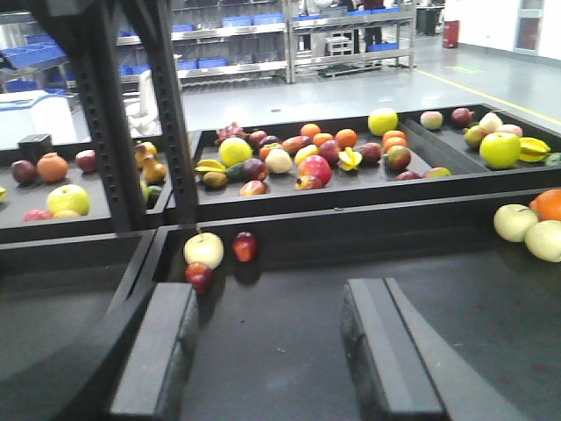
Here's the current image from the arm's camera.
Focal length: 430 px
If the image is read out row by row starting from the top, is the orange seen at (x=347, y=138) reached before the pale apple seen at (x=513, y=219)?
a. yes
b. no
-> a
If the orange seen at (x=347, y=138) is pushed straight away from the pale apple seen at (x=513, y=219), which way does the orange seen at (x=347, y=138) slide in the image, right or left?
a. left
b. right
-> a
With the camera turned upside down around its lens axis, which side of the orange seen at (x=347, y=138) would the pale apple seen at (x=513, y=219) be on, right or left?
a. right
b. left
-> b
If the pale apple seen at (x=513, y=219) is ranked as more distant from the camera than the orange seen at (x=347, y=138), is that ranking correct or wrong?
a. correct
b. wrong
-> b
